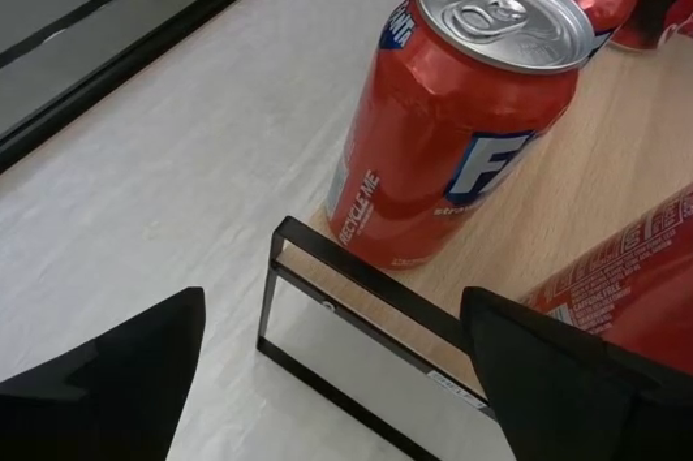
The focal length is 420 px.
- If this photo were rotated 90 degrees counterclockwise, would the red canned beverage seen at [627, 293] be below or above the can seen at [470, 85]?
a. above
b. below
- a
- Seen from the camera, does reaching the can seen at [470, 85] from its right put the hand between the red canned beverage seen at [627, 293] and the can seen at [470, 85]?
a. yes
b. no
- a
